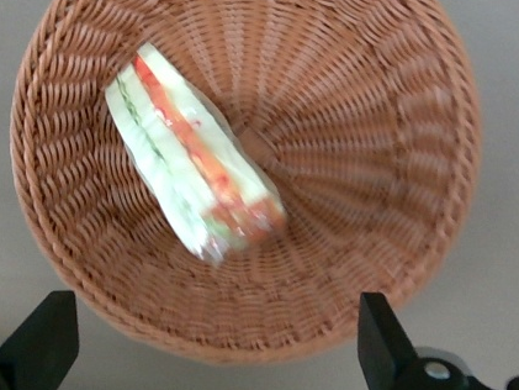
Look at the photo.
nearer jaws the basket near x=427, y=90 vs the sandwich near x=192, y=158 - the sandwich
